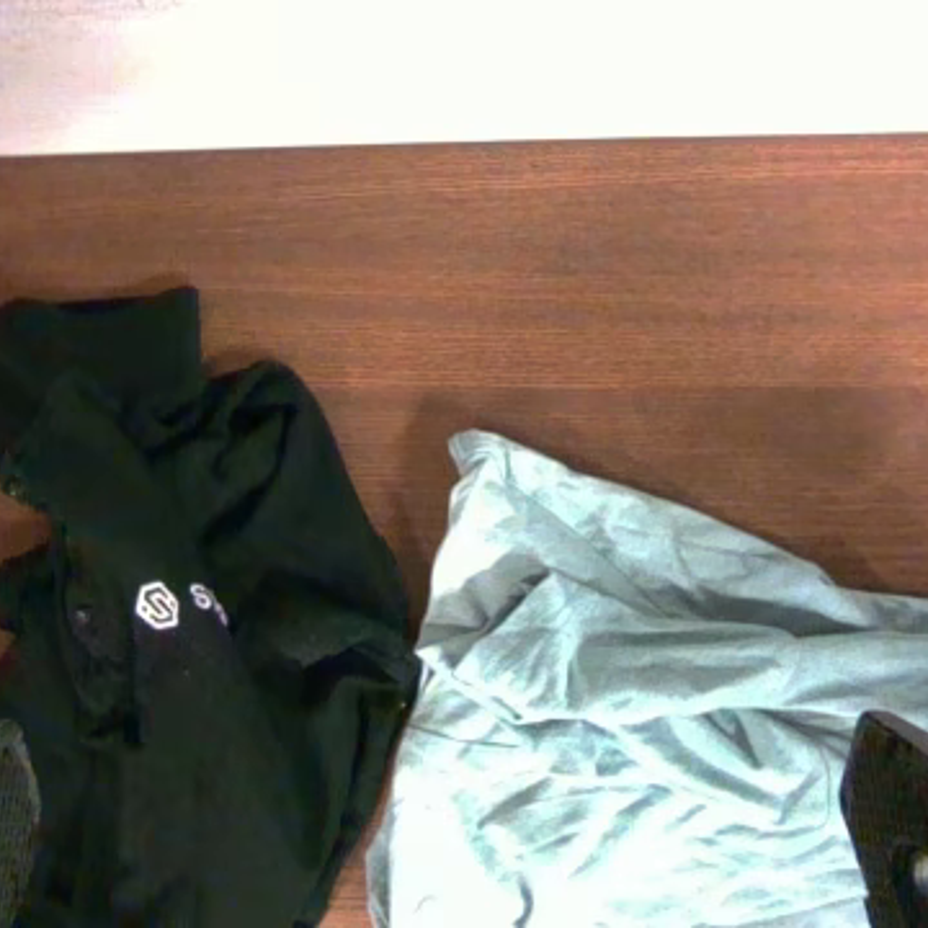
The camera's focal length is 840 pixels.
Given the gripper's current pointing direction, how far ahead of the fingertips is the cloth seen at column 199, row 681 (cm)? 22.2 cm
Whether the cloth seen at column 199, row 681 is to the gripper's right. No
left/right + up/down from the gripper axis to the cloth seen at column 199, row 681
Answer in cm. 11.0 cm left and 18.0 cm down
